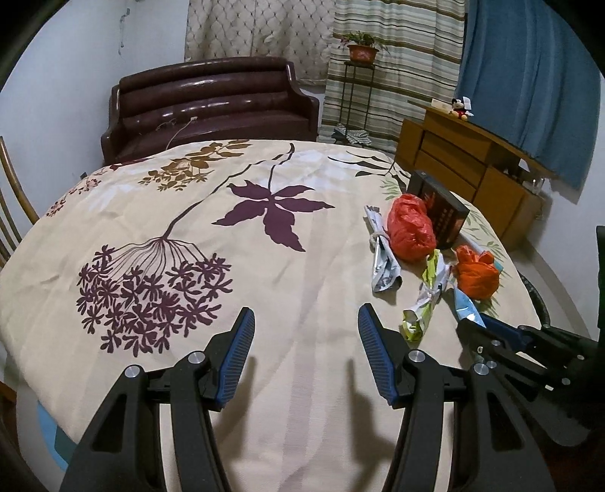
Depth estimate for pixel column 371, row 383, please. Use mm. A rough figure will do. 122
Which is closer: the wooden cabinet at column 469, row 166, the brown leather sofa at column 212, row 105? wooden cabinet
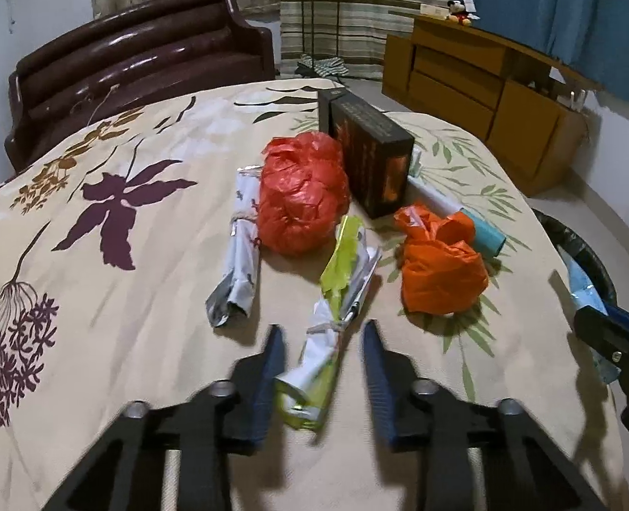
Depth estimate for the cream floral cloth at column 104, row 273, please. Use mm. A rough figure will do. 146
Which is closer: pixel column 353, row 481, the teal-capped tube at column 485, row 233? pixel column 353, row 481
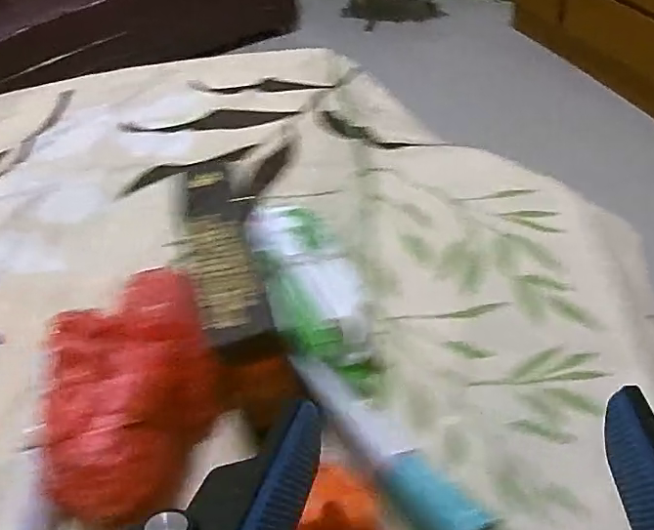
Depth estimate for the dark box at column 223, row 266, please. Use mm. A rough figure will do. 174
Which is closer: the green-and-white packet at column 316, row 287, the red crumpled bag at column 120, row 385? red crumpled bag
